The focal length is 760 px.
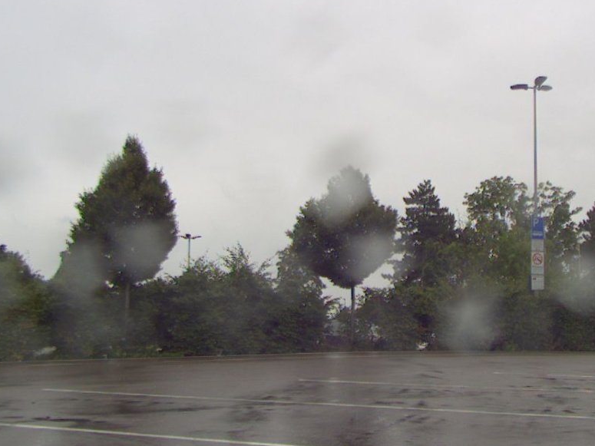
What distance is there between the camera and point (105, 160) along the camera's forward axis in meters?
24.2

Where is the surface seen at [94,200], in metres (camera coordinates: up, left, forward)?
(0.60, 5.98, 23.17)

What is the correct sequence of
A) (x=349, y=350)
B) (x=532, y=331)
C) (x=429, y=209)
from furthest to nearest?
(x=429, y=209)
(x=532, y=331)
(x=349, y=350)

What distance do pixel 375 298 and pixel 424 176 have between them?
136 ft

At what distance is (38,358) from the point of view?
22205 mm

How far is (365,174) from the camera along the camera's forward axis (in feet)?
88.9

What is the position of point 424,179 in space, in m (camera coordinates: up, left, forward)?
(3.72, -11.33, 66.83)

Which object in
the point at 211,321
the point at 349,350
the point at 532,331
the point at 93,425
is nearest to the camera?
the point at 93,425

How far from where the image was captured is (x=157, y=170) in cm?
2398

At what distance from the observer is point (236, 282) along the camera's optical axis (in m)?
25.0

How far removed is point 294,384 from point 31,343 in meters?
8.13

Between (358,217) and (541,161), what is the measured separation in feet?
29.6

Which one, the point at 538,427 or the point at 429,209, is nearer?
the point at 538,427

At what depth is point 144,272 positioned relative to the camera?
24.0 metres

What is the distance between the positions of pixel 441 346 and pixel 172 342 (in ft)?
32.3

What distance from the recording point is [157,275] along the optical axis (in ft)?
81.7

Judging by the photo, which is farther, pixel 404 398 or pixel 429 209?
pixel 429 209

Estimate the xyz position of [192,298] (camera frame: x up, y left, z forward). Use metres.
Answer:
(-2.31, 3.29, 24.07)

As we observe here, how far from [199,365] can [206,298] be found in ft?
6.62

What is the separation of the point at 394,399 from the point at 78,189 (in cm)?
1255

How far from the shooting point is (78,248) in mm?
23672

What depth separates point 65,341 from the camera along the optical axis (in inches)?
895

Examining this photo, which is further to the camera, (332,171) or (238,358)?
(332,171)
